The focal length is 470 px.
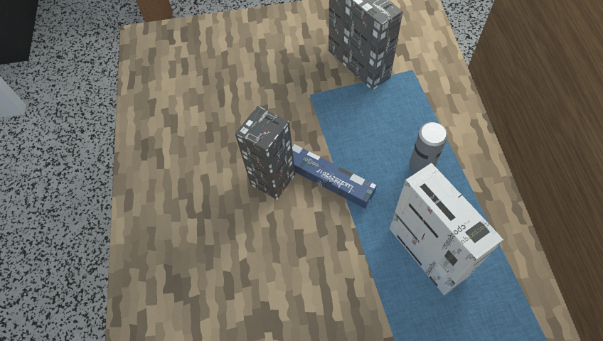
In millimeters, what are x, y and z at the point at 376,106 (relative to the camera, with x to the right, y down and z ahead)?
(172, -147, 1088)

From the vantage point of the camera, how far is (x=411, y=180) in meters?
0.756

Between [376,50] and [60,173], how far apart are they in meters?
1.351

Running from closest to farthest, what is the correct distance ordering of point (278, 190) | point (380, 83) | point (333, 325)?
point (333, 325) → point (278, 190) → point (380, 83)

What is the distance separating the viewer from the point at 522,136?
1.340 m

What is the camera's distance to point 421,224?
2.607 ft

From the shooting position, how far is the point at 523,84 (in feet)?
4.244

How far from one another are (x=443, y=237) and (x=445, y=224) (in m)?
0.038

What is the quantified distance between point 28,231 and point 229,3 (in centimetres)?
127.8

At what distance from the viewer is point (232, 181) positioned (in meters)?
1.011

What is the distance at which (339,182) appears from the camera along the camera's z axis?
3.152 feet

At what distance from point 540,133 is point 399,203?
0.635 meters

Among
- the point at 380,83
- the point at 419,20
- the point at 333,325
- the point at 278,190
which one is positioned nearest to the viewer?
the point at 333,325

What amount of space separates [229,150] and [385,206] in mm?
360

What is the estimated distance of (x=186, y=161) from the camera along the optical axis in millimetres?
1039

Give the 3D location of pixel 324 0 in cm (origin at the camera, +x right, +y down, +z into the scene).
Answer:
(6.1, -45.1, 125.8)

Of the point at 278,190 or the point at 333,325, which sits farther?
the point at 278,190

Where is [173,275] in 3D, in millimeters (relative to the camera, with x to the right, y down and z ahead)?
(-248, 204, 918)

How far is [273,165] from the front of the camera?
0.871m

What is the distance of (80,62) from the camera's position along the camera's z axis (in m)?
2.050

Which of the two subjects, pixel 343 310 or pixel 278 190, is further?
pixel 278 190

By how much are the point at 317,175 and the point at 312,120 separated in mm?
164

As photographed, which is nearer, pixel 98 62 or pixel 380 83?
pixel 380 83
